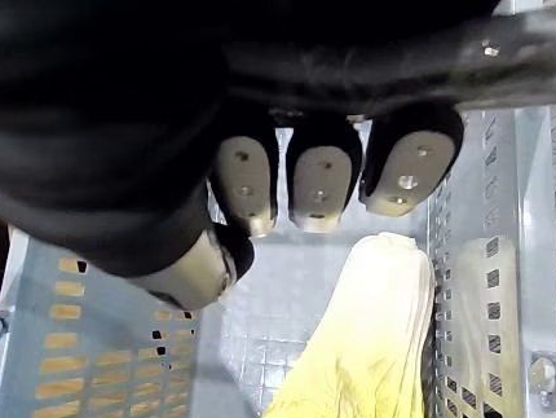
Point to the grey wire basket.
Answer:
(83, 370)

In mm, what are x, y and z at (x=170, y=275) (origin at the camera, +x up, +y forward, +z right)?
(-14, 83, -24)

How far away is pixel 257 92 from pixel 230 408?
330mm

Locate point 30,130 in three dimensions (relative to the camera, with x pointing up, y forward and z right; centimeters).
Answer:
(1.0, 4.8, -3.1)

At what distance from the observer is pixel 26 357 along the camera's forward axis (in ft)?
0.657

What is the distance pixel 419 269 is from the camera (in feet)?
0.936

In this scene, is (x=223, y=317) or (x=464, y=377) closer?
(x=464, y=377)

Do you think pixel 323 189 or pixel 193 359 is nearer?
pixel 323 189

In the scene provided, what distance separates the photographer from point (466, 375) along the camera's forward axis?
0.204 metres

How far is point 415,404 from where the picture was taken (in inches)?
10.12

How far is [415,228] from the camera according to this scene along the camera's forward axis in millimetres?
336

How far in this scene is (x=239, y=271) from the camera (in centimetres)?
11.3

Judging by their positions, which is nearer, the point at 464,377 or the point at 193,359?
the point at 464,377

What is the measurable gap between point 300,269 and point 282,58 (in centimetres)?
29.8

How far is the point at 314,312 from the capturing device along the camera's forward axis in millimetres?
340

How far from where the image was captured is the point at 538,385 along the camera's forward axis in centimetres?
12.9

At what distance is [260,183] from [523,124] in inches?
4.59

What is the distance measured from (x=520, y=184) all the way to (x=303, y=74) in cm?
11.9
